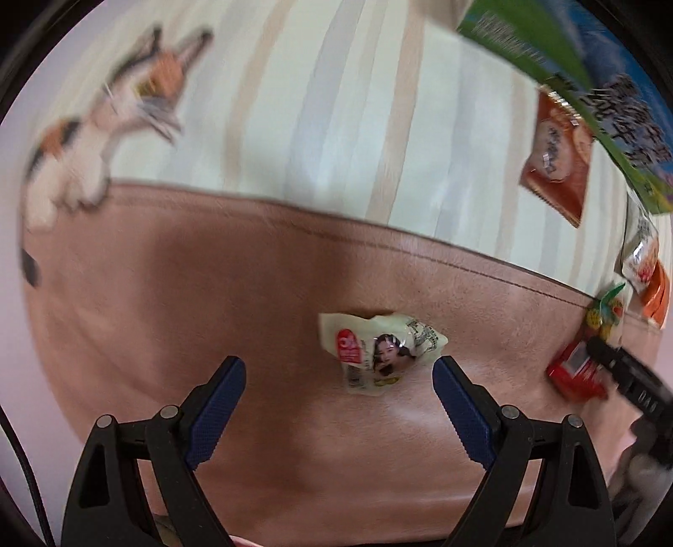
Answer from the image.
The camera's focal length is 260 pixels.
depth separation the spot at pixel (298, 177) to the spot at pixel (477, 344)	1.0 inches
line length the spot at pixel (340, 236) to the spot at pixel (170, 155)	4.1 inches
extra depth of the spot at pixel (301, 451) over the spot at pixel (170, 155)	1.6 inches
the spot at pixel (298, 177) ↔ the spot at pixel (301, 451) distance	6.4 inches
lens-to-spot at pixel (340, 236) distance	4.7 inches
depth reading for the spot at pixel (455, 263)	4.8 inches
the spot at pixel (477, 344) / the spot at pixel (147, 307) distance	7.8 inches
